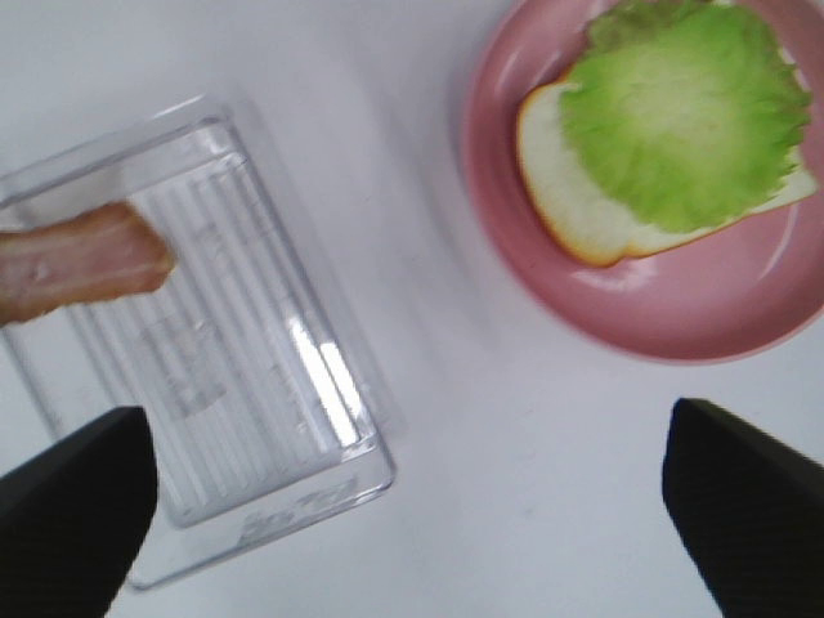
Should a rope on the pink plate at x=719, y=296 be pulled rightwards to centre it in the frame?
no
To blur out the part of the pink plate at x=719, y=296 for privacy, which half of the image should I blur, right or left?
right
